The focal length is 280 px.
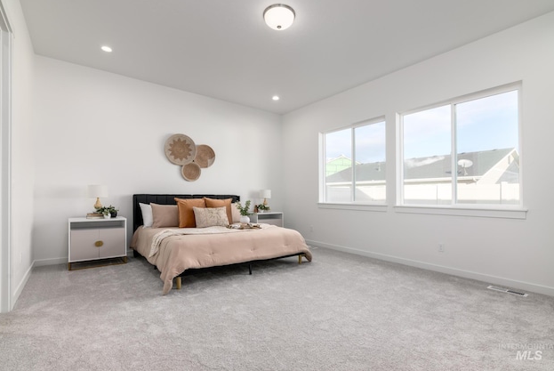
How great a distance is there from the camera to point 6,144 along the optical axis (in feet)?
7.85

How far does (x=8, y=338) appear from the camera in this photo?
1.94 m

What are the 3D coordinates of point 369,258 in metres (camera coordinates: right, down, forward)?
(1.47, 1.16, 4.51)

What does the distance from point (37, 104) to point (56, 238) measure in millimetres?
1886

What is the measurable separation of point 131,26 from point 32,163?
226 centimetres

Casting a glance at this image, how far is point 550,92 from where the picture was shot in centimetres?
291

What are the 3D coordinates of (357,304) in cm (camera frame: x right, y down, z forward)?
(74, 109, 260)

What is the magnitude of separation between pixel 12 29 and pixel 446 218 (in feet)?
16.3

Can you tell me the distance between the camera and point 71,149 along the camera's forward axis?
417cm

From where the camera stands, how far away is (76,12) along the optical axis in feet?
9.76

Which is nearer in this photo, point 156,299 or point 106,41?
point 156,299

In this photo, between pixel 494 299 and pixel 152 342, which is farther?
pixel 494 299

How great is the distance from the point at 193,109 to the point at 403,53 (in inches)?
142

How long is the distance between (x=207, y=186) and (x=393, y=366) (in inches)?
174

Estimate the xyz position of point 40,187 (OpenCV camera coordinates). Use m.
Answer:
(-3.27, 0.02, 3.95)

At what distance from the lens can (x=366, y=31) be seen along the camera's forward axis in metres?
3.24

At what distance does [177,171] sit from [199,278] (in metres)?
2.35

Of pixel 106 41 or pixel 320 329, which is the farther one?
pixel 106 41

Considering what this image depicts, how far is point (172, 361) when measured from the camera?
1.70m

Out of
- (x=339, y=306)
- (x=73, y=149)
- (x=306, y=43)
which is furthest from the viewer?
(x=73, y=149)

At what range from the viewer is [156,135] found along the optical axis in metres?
4.92

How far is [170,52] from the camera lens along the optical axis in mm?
3780

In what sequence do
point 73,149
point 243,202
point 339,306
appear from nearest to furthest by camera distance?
point 339,306 → point 73,149 → point 243,202
